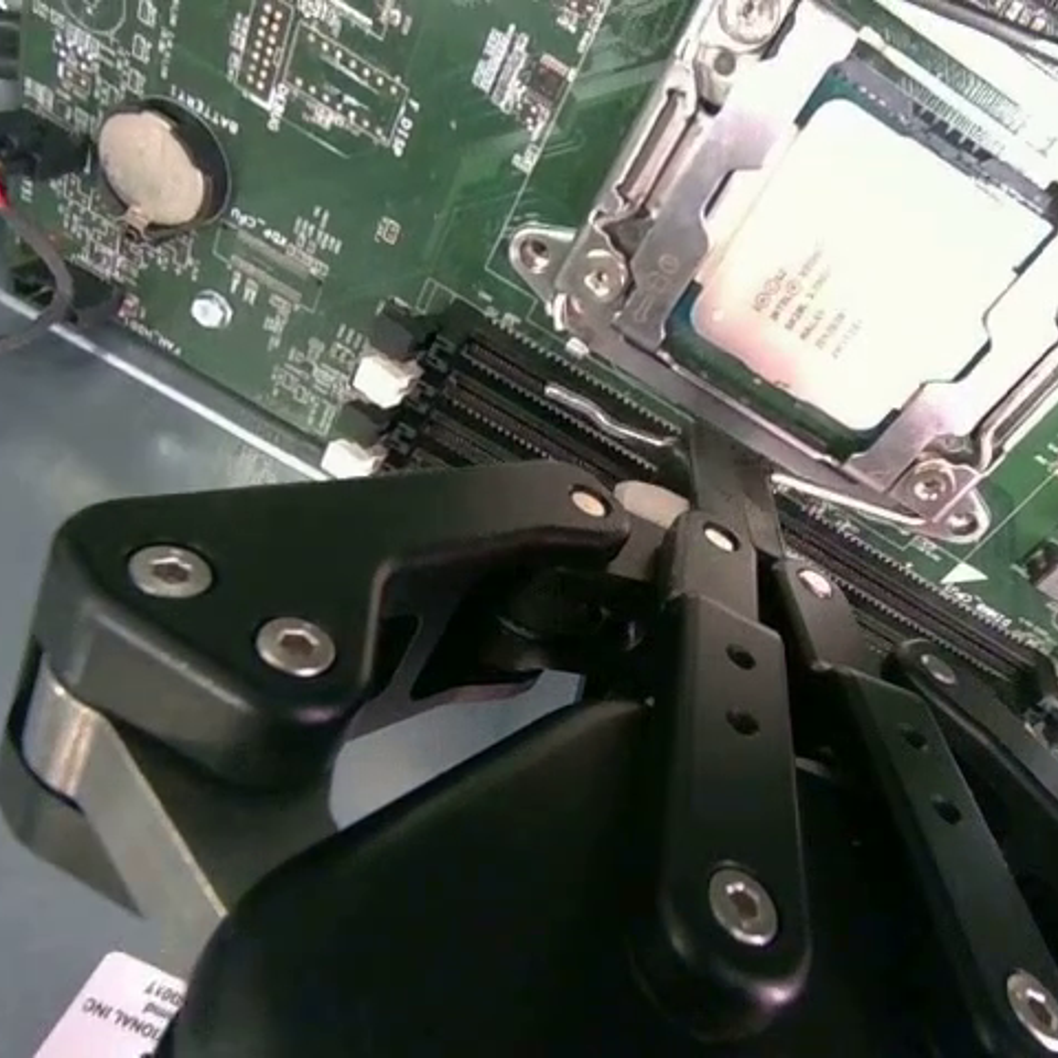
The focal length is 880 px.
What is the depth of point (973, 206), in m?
0.131
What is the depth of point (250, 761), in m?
0.069
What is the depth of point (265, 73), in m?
0.148
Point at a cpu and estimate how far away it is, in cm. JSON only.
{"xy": [873, 270], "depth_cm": 13.9}
